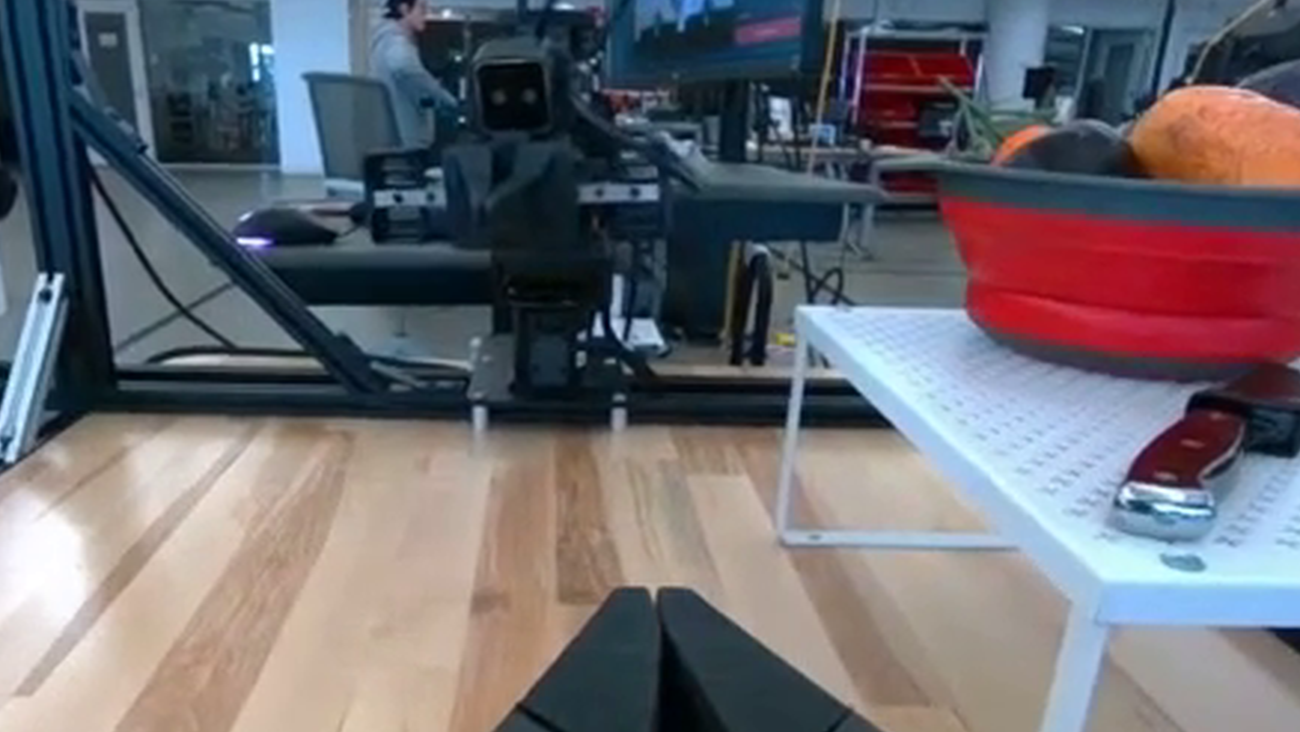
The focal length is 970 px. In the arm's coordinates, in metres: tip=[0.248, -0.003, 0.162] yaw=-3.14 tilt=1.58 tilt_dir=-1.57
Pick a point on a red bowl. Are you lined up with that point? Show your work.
Red bowl: at (1158, 266)
Going straight down, the gripper lands: below the picture
Gap right in the picture ≈ 0.221 m
Gap up in the picture ≈ 0.282 m
Picture right, in the arm's axes = (cos(yaw), sin(yaw)) = (cos(-3.14), sin(-3.14)) = (-1.000, -0.002)
Picture up, in the arm's axes = (-sin(yaw), cos(yaw)) = (0.002, -1.000)
Move = gap right * picture right + gap up * picture up = 0.221 * (-1.000, -0.002) + 0.282 * (0.002, -1.000) = (-0.220, -0.282) m
New position = tip + move = (0.248, -0.003) + (-0.220, -0.282) = (0.028, -0.285) m
Length of the move = sqrt((-0.220)^2 + (-0.282)^2) = 0.358 m
Lined up (within 0.02 m)? 0.358 >= 0.02, so no
